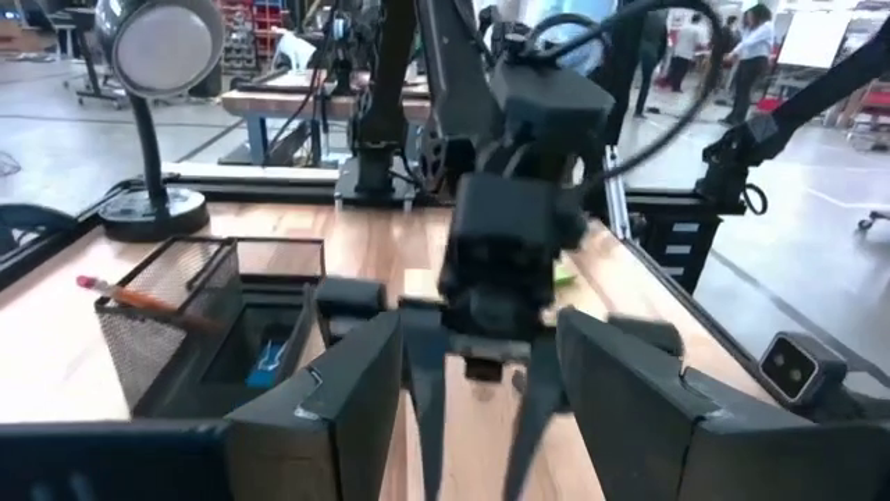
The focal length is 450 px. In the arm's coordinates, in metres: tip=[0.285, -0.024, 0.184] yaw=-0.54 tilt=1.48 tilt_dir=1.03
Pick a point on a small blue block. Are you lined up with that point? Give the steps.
Small blue block: at (267, 365)
Going straight down, the gripper lands: below the image
Offset right in the image ≈ -0.152 m
Offset up in the image ≈ 0.210 m
Image right, in the arm's axes = (cos(yaw), sin(yaw)) = (cos(-0.54), sin(-0.54)) = (0.858, -0.514)
Image up, in the arm's axes = (-sin(yaw), cos(yaw)) = (0.514, 0.858)
Move = offset right × image right + offset up × image up = -0.152 × (0.858, -0.514) + 0.210 × (0.514, 0.858) = (-0.022, 0.258) m
New position = tip + move = (0.285, -0.024) + (-0.022, 0.258) = (0.263, 0.234) m
Distance to move = √((-0.022)² + 0.258²) = 0.259 m
Lined up (within 0.02 m)? 0.259 ≥ 0.02, so no
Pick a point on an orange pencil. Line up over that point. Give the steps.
Orange pencil: at (141, 298)
Going straight down, the gripper lands: below the image
Offset right in the image ≈ -0.195 m
Offset up in the image ≈ 0.145 m
Image right, in the arm's axes = (cos(yaw), sin(yaw)) = (cos(-0.54), sin(-0.54)) = (0.858, -0.514)
Image up, in the arm's axes = (-sin(yaw), cos(yaw)) = (0.514, 0.858)
Move = offset right × image right + offset up × image up = -0.195 × (0.858, -0.514) + 0.145 × (0.514, 0.858) = (-0.093, 0.225) m
New position = tip + move = (0.285, -0.024) + (-0.093, 0.225) = (0.192, 0.201) m
Distance to move = √((-0.093)² + 0.225²) = 0.243 m
Lined up to begin with (within 0.02 m)? 0.243 ≥ 0.02, so no
